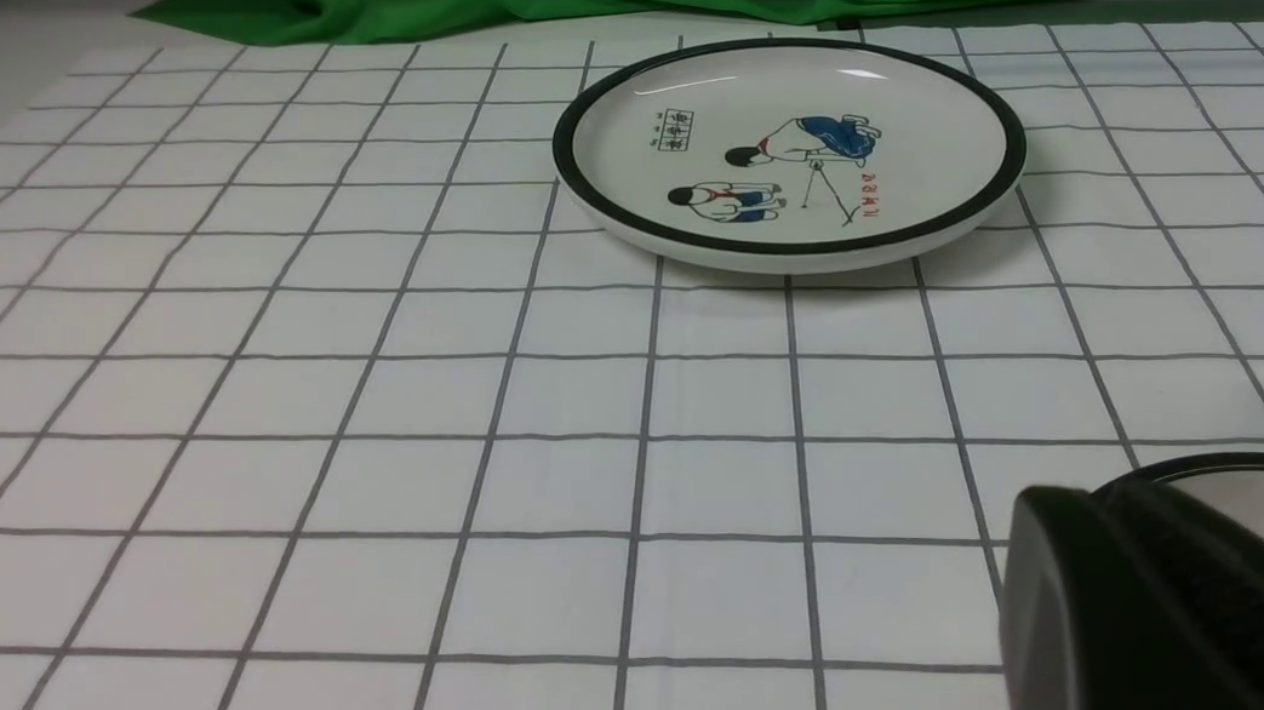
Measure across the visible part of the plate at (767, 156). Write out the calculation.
True size ≈ 18.4 cm
Edge pixels: (554, 156), (1024, 156)
Size in the image = 1024 - 554 = 470 px
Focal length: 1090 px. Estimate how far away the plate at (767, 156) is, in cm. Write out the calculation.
Distance from the camera = focal length · true size / size in the image = 1090 · 18.4 / 470 = 42.7 cm
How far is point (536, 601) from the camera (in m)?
0.285
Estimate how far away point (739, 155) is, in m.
0.468
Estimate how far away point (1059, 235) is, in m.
0.418
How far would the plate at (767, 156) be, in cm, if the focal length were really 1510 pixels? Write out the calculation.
Distance from the camera = focal length · true size / size in the image = 1510 · 18.4 / 470 = 59.1 cm
